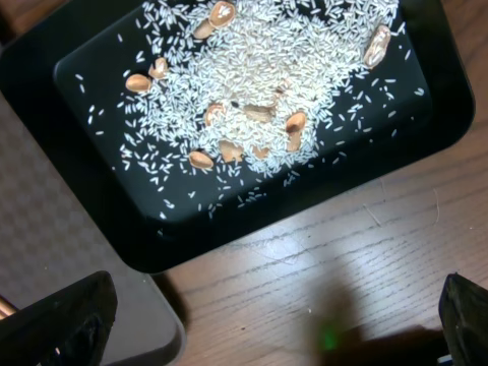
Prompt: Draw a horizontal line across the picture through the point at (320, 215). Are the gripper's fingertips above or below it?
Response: Below

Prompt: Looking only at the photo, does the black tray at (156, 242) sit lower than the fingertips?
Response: No

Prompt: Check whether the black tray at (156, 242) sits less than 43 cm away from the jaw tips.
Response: Yes

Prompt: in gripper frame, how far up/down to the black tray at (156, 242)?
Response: Down: 9.6 cm

